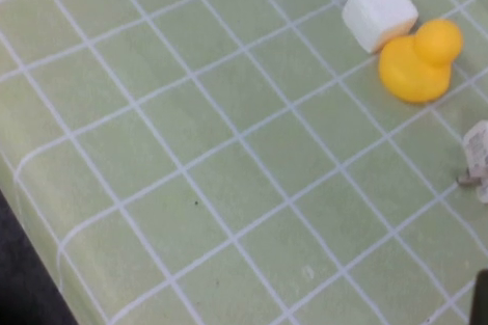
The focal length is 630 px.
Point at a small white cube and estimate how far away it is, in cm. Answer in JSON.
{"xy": [379, 14], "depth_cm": 41.2}
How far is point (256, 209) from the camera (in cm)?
35.7
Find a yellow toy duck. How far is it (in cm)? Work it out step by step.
Position in the image: (416, 62)
Edge pixels: (384, 84), (462, 45)
Size in pixels = √((462 - 384)² + (84 - 45)²) = 87 px
Physical size ≈ 5.3 cm
Distance = focal length · physical size / size in pixels = 630 · 5.3 / 87 = 38.4 cm
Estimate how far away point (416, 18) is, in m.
0.42
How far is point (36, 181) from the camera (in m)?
0.34
